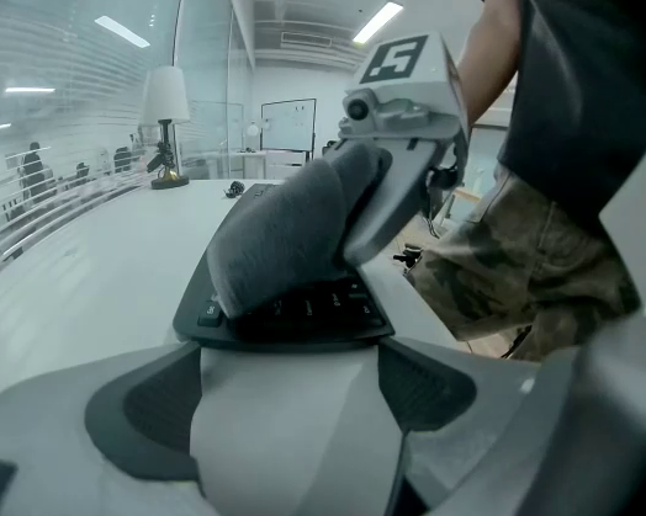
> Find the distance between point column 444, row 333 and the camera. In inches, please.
about 5.2 inches
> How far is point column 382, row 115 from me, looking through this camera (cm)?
about 13.2 centimetres
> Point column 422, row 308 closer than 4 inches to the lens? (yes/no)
no
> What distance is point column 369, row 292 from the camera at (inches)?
about 5.5 inches
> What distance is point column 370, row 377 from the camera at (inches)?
about 3.8 inches
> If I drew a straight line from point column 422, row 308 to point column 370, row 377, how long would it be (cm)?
about 8.7 centimetres
